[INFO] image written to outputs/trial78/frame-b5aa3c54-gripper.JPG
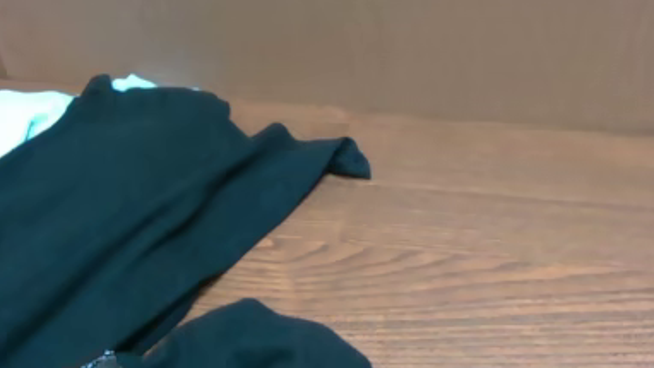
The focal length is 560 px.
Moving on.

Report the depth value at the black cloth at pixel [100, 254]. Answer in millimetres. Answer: 342 millimeters
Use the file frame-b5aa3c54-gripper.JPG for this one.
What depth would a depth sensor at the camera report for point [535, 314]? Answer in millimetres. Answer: 343 millimeters
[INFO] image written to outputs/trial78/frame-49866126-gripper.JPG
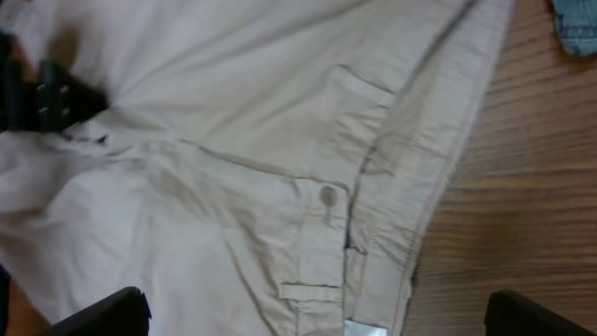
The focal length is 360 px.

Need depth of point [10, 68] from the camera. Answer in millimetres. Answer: 336 millimeters
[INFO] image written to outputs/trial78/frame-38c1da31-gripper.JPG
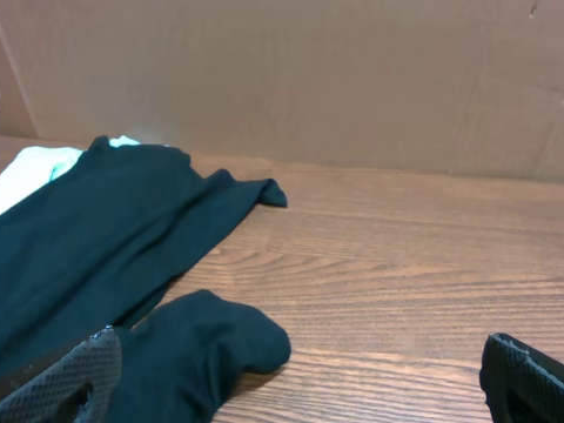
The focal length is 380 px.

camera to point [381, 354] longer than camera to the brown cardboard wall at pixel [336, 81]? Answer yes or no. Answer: No
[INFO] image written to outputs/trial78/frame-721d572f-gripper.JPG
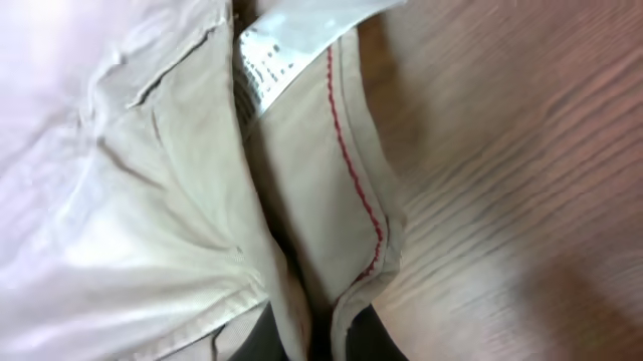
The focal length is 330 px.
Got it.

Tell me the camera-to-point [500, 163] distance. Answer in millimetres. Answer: 235 millimeters
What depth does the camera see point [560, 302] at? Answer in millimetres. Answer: 242 millimeters
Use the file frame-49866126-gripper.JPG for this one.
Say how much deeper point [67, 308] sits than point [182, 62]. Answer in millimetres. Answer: 71 millimeters
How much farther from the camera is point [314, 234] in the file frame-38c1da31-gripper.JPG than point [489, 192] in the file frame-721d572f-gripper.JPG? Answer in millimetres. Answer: 200 millimeters
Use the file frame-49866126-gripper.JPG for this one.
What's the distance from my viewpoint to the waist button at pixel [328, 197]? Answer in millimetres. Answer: 315 millimeters
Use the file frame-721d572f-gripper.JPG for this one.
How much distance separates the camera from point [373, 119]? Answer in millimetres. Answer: 253 millimeters
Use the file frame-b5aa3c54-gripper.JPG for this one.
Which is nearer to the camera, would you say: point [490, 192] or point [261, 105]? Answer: Point [490, 192]
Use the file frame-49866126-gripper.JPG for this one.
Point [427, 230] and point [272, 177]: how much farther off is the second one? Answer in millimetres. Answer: 54 millimeters
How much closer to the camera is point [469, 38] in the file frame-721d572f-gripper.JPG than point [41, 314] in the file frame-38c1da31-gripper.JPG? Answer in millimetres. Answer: 56 millimeters
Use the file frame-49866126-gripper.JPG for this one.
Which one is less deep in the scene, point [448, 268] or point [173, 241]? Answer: Point [448, 268]
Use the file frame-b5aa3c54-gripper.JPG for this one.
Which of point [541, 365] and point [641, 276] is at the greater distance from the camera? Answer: Point [641, 276]
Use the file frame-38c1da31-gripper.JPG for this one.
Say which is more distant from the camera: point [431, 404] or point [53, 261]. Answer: Point [53, 261]
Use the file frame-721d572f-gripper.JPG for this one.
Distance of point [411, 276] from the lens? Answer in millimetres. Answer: 268 millimeters
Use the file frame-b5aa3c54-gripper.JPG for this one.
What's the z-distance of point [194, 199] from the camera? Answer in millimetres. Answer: 404 millimeters
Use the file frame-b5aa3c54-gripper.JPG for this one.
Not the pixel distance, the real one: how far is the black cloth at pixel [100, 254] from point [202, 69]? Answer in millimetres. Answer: 324 millimeters
